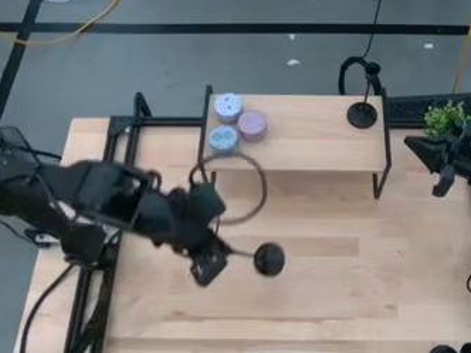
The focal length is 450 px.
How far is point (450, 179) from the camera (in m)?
0.75
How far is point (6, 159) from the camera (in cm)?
61.9
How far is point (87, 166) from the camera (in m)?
0.57
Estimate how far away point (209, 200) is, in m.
0.66
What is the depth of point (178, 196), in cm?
56.3
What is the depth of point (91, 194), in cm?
55.0
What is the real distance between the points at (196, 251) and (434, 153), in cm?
45.4
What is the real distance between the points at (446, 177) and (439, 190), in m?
0.03
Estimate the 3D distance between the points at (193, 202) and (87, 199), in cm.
12.6
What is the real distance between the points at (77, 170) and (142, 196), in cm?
8.7
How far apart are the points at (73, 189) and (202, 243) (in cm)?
20.6
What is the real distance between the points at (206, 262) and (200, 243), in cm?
5.6
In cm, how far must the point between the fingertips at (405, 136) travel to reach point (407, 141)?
1.0
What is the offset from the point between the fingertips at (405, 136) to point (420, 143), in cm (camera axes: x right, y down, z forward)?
2.4, 1.5, -1.6
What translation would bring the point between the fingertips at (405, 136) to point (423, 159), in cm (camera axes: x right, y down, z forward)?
3.4, 4.2, -0.1
